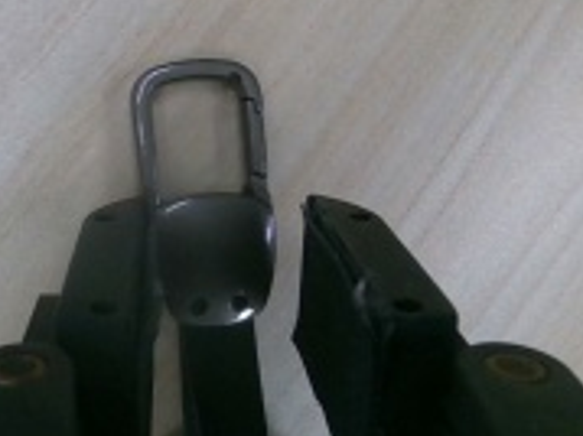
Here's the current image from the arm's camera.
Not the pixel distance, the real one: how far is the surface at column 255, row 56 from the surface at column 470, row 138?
1.7 in

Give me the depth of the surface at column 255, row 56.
4.8 in

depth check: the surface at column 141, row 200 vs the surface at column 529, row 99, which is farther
the surface at column 529, row 99

